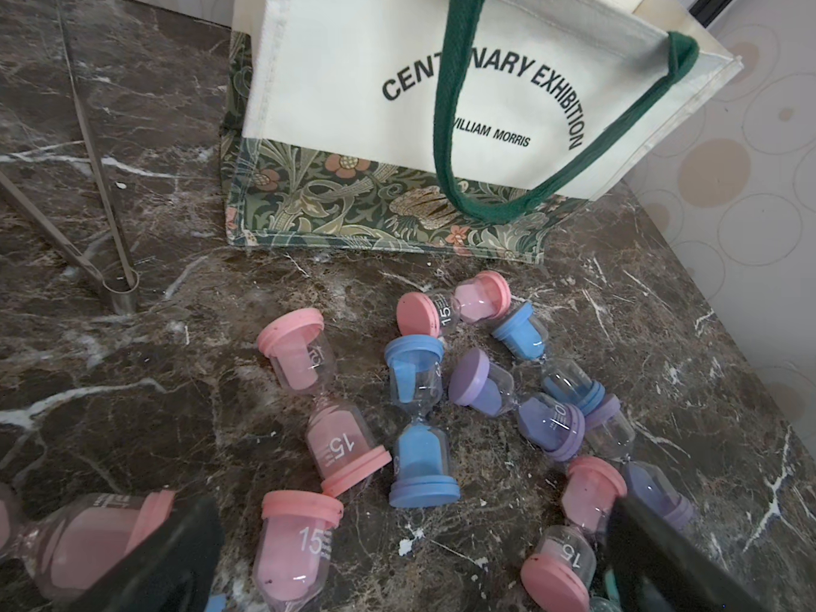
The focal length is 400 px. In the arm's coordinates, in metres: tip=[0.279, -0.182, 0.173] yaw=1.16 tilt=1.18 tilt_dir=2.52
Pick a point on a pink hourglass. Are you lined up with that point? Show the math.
Pink hourglass: at (299, 548)
Going straight down, the gripper lands at: (285, 569)
Offset right in the image: about 0.004 m
Offset up in the image: about 0.008 m
Image right, in the arm's axes = (cos(yaw), sin(yaw)) = (cos(1.16), sin(1.16)) = (0.399, 0.917)
Image up, in the arm's axes = (-sin(yaw), cos(yaw)) = (-0.917, 0.399)
Move = offset right * image right + offset up * image up = 0.004 * (0.399, 0.917) + 0.008 * (-0.917, 0.399) = (-0.006, 0.007) m
Goal = tip + move = (0.279, -0.182) + (-0.006, 0.007) = (0.273, -0.175) m
Length of the move = sqrt((-0.006)^2 + 0.007^2) = 0.009 m
Lined up (within 0.02 m)? 0.009 < 0.02, so yes
